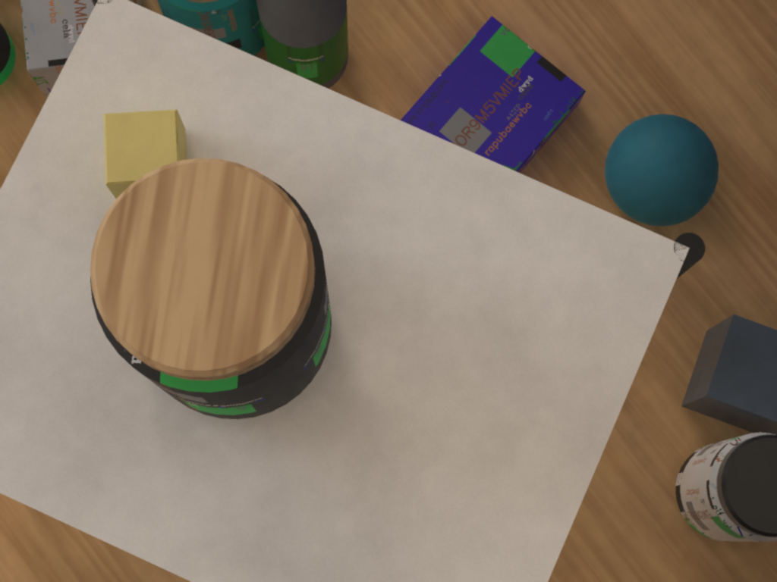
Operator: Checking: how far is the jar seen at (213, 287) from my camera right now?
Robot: Seen from the camera, the jar seen at (213, 287) lies at a depth of 486 millimetres.
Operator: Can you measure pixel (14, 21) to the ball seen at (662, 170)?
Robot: The Euclidean distance from pixel (14, 21) to the ball seen at (662, 170) measures 438 millimetres.
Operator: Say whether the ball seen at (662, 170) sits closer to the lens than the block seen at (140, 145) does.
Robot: Nope
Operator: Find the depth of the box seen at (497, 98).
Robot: The box seen at (497, 98) appears at a camera distance of 922 millimetres.
